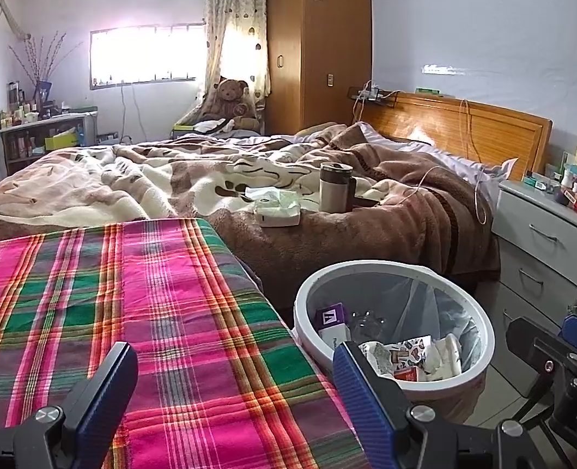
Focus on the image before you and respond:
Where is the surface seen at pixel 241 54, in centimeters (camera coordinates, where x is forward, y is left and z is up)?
(245.4, 33.8, 148.8)

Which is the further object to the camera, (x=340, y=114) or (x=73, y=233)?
(x=340, y=114)

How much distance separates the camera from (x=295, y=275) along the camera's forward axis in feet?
2.260

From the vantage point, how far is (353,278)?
44.6 centimetres

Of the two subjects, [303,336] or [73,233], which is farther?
[73,233]

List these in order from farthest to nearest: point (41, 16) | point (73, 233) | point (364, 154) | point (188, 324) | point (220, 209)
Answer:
point (41, 16) → point (364, 154) → point (220, 209) → point (73, 233) → point (188, 324)

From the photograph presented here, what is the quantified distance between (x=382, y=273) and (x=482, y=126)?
1233 mm

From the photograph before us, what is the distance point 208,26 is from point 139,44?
58.3 cm

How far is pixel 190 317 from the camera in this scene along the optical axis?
31.9 centimetres

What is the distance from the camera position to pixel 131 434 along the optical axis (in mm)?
184

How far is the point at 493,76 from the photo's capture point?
49.07 inches

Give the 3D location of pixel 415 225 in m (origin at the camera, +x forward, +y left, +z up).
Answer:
(0.831, -0.333, 0.026)

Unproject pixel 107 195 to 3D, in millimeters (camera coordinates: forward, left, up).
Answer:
(788, 471, 111)

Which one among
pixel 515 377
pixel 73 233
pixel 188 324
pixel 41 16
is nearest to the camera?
pixel 188 324

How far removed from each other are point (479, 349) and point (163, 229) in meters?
0.482

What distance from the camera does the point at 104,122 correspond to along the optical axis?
2327 millimetres

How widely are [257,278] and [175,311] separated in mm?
329

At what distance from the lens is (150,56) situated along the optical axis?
2.284m

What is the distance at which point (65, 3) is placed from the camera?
1788 mm

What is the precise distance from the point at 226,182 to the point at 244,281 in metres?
0.593

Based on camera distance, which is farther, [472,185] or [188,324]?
[472,185]

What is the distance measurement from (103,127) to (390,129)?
216.4 centimetres

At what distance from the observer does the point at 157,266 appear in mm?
407
